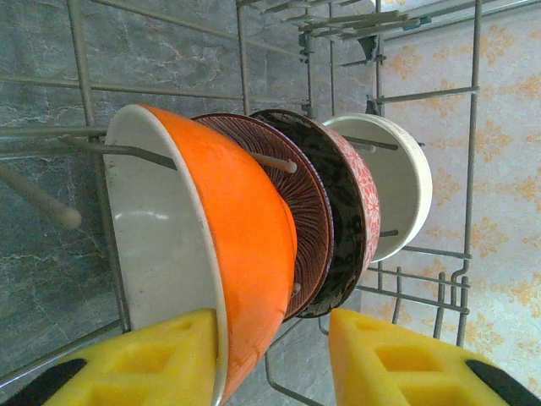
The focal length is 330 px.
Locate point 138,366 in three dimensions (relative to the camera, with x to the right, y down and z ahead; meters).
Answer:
(-0.030, 0.036, 0.072)

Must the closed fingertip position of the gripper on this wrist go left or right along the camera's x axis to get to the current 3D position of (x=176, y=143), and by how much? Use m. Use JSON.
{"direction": "left", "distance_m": 0.027}

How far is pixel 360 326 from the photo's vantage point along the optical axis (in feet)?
0.261

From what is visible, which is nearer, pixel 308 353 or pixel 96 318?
pixel 96 318

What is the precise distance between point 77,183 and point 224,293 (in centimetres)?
13.7

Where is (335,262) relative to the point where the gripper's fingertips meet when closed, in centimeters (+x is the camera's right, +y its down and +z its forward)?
(2.8, -0.6, 6.2)

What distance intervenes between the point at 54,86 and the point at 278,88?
0.655ft

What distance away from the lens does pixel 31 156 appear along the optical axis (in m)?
0.161

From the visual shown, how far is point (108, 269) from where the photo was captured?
19.3 cm

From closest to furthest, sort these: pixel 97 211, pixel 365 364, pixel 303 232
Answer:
pixel 365 364, pixel 303 232, pixel 97 211

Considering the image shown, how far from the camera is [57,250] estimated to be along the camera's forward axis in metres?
0.171

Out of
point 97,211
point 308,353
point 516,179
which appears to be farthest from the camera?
point 516,179

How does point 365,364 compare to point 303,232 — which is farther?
point 303,232

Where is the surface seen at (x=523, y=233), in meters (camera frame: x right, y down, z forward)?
(0.346, 0.047, 0.453)

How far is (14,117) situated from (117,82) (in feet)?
0.191

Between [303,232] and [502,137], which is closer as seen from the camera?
[303,232]

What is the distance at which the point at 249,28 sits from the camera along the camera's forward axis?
284mm

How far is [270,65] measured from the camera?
309mm

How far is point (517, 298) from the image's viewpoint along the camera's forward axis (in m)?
0.454

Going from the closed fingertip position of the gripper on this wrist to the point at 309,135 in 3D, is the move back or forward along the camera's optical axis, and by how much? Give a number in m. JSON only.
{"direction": "forward", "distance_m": 0.062}

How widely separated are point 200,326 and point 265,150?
9.2 centimetres

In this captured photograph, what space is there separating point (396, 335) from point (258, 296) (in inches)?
1.59

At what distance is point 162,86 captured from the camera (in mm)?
218

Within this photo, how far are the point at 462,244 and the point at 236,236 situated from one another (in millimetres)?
505

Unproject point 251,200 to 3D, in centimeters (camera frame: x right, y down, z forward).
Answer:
(-0.7, 0.0, 10.3)

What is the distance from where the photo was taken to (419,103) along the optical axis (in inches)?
21.30

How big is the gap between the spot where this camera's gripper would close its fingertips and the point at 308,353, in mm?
334
